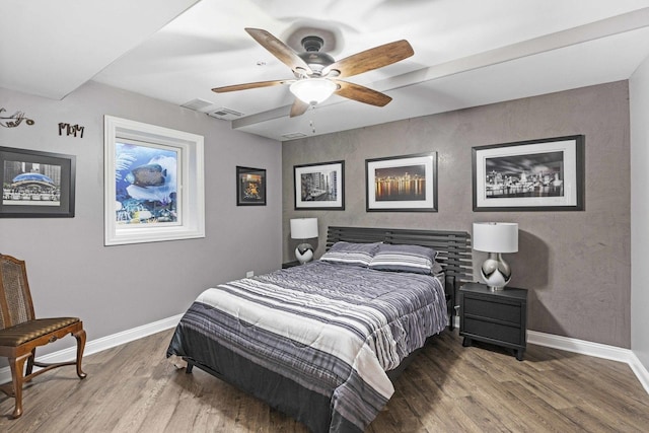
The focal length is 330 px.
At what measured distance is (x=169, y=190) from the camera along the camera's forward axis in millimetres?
4094

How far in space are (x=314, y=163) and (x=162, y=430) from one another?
12.2 feet

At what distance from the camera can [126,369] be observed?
281cm

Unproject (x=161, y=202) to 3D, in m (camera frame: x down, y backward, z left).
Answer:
(-0.17, -4.01, 1.99)

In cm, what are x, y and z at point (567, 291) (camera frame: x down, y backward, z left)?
(72, -316, -234)

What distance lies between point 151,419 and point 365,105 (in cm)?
328

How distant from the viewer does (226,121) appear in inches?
173

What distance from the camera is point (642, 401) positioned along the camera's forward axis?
230 cm

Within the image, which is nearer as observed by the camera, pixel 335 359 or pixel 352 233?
pixel 335 359

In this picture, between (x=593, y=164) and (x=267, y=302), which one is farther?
(x=593, y=164)

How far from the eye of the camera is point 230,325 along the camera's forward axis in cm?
236

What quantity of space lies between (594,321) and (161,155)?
192 inches

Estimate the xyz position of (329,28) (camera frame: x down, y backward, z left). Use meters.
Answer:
(-1.29, -2.26, -0.03)

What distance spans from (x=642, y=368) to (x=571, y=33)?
2577mm

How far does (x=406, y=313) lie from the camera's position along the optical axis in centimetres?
246

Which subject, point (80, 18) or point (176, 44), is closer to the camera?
point (80, 18)

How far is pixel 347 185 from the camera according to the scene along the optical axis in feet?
15.3

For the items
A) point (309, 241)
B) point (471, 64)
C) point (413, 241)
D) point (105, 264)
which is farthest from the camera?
point (309, 241)

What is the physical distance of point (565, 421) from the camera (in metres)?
2.09

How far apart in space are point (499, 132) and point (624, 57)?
115 centimetres

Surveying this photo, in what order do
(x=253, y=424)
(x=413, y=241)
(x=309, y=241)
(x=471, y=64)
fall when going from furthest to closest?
(x=309, y=241), (x=413, y=241), (x=471, y=64), (x=253, y=424)

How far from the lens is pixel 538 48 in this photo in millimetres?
2377

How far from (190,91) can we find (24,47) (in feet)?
4.73
